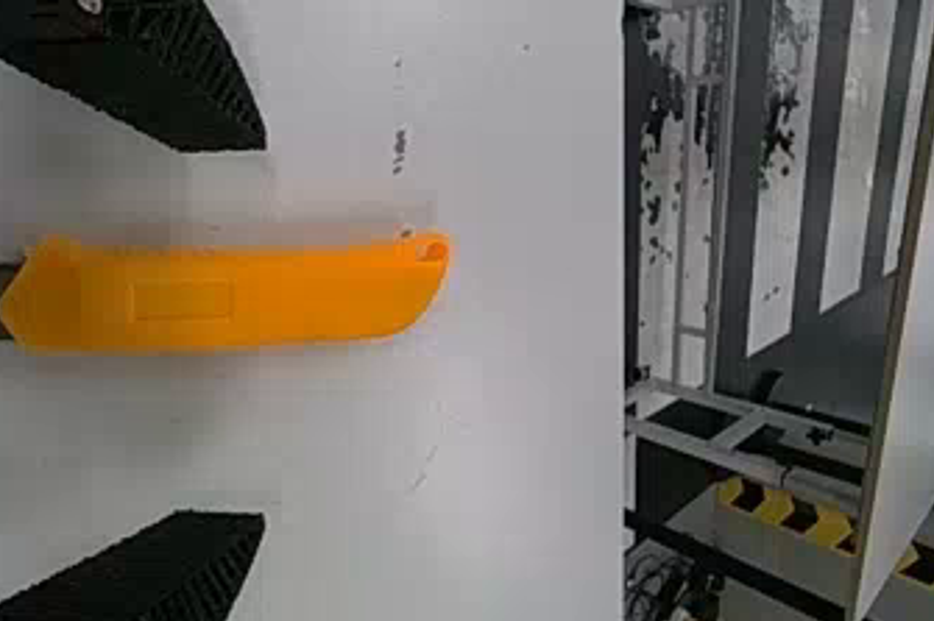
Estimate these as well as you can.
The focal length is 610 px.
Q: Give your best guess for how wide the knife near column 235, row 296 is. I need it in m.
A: about 0.028 metres
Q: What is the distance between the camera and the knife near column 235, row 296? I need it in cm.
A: about 17.0 centimetres
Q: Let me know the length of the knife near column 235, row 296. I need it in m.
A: about 0.122 metres
